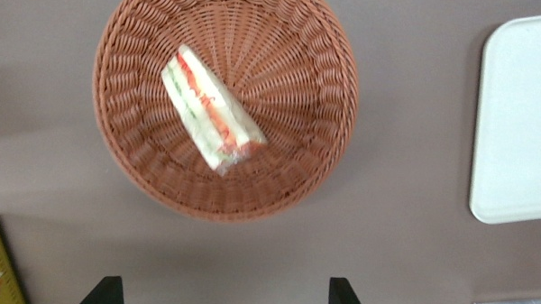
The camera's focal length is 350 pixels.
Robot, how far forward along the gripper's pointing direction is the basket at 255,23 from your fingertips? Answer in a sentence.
The along-axis distance from the fingertips to the basket at 255,23 works out to 264 mm.

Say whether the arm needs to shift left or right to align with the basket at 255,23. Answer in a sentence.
The side of the gripper that the basket at 255,23 is on is the right.

